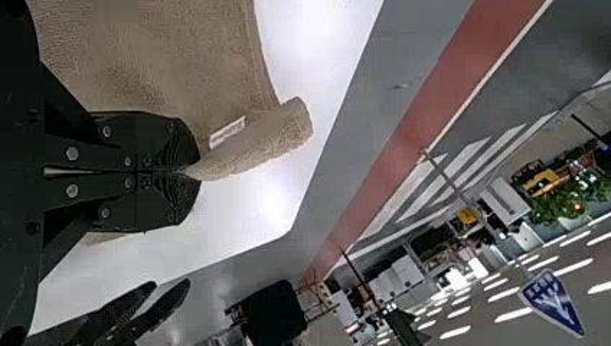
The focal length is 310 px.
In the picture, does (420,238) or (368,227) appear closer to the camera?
(368,227)

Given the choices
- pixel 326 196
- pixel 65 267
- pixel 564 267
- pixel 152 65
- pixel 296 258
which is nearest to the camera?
pixel 152 65

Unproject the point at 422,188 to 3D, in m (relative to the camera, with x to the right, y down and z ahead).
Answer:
(1.804, 0.252, 4.798)

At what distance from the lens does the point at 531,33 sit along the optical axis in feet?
8.264

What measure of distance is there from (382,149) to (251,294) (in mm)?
3262

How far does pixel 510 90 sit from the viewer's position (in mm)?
3317

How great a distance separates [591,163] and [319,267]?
9.877m

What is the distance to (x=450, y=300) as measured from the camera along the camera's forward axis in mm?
9686

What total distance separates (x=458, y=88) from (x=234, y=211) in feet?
8.594

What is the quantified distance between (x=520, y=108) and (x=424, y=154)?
184.2 cm

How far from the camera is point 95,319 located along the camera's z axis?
375 mm

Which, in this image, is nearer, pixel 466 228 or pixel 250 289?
pixel 250 289

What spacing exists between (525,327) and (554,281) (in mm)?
4140

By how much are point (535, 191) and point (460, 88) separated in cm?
680.3

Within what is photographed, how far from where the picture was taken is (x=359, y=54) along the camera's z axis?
0.429 meters

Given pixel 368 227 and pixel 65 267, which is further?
pixel 368 227

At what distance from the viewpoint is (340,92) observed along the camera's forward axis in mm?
477

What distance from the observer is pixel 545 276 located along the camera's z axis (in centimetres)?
272.5

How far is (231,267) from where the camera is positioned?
341.8cm

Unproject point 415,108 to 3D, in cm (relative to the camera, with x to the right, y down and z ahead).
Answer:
(90.0, -51.5, 254.8)

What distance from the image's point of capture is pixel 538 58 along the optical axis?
2.991 meters

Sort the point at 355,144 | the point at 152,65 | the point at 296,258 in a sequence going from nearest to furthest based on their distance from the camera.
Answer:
the point at 152,65, the point at 355,144, the point at 296,258

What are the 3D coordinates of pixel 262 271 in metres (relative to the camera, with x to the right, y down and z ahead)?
(-0.572, 1.338, 4.174)
